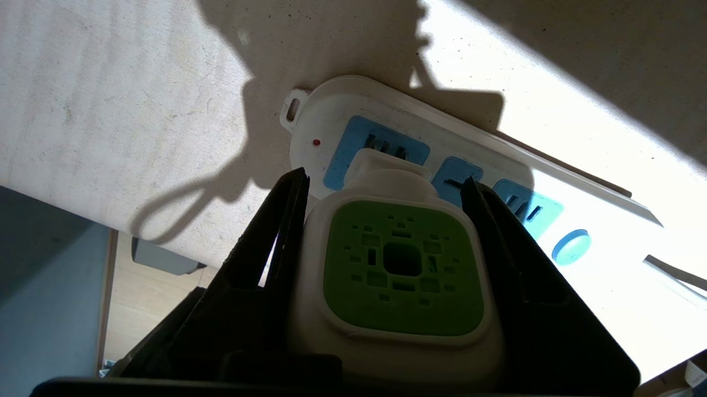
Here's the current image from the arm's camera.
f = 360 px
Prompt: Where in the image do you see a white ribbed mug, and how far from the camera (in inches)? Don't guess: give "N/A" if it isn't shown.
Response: N/A

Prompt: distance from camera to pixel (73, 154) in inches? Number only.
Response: 7.4

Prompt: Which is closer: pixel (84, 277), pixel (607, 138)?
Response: pixel (607, 138)

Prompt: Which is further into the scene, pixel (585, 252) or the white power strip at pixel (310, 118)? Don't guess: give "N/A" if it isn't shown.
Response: pixel (585, 252)

